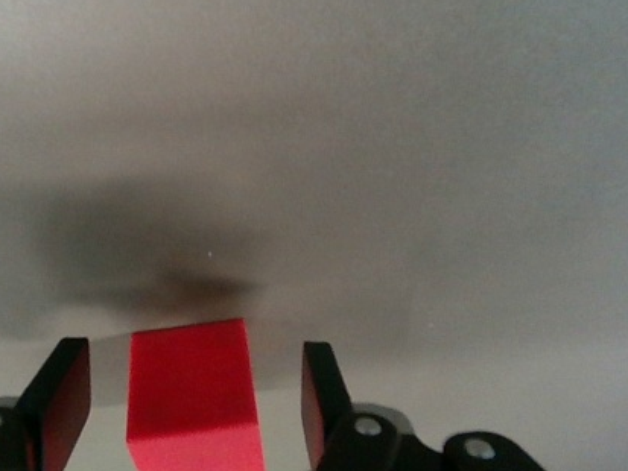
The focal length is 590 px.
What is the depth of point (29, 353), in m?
0.180
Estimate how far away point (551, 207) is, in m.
0.158
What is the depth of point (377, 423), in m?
0.114
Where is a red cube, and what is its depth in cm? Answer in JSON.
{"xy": [193, 409], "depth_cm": 15.6}
